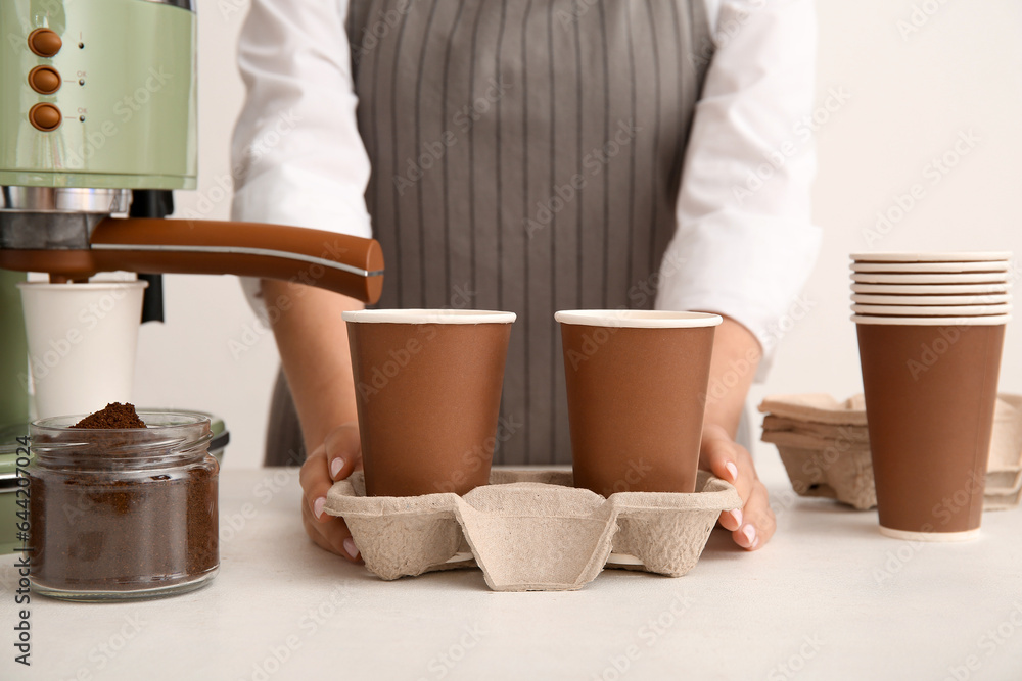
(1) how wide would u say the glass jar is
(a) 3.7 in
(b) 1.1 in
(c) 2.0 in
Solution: a
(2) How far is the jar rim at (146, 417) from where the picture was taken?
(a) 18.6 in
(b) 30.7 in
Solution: b
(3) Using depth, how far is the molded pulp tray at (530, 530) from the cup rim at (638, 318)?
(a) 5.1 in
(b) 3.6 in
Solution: a
